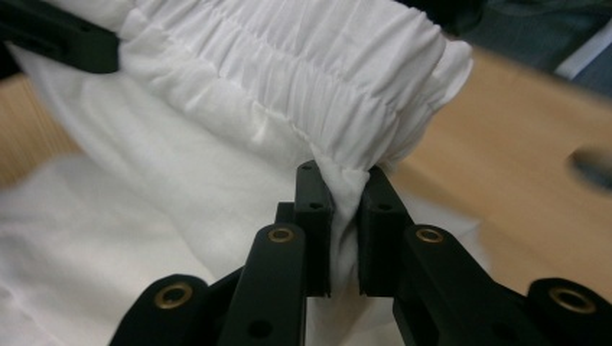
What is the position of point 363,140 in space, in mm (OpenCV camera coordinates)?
(17, -10, 92)

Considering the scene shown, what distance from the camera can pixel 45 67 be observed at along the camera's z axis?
125 mm

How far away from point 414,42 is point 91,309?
0.770 feet

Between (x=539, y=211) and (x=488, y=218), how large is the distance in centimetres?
3.9

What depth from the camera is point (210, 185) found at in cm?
11.9

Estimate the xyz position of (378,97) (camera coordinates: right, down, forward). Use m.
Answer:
(0.021, -0.022, 0.089)

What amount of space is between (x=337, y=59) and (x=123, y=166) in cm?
9.5

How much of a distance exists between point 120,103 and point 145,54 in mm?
23

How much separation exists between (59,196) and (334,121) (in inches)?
10.71

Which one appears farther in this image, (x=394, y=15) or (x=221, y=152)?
(x=221, y=152)

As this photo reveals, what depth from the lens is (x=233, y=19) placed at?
0.382 ft

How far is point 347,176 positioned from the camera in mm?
92

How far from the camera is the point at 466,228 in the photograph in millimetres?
232

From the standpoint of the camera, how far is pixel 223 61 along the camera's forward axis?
116 millimetres

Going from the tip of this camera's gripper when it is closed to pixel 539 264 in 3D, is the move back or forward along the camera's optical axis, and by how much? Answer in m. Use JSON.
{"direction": "forward", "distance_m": 0.100}

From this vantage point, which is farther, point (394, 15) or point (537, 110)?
point (537, 110)

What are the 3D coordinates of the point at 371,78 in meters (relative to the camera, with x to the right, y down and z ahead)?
(0.019, -0.027, 0.088)

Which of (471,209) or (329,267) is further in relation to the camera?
(471,209)

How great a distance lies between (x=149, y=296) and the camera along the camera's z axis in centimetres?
5.4

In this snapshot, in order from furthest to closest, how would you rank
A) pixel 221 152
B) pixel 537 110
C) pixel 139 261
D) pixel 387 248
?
pixel 537 110 > pixel 139 261 > pixel 221 152 > pixel 387 248

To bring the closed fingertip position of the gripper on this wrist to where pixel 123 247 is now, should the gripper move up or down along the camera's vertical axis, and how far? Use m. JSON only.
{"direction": "down", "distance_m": 0.045}

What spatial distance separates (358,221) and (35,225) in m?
0.273

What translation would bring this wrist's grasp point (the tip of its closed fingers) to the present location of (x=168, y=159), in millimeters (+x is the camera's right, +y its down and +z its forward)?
(-63, -14, 10)

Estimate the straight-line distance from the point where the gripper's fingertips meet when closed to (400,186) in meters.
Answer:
0.163

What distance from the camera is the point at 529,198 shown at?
24.4 cm

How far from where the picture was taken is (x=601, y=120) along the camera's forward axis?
0.288 meters

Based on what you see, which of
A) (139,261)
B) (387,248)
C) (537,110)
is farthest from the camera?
(537,110)
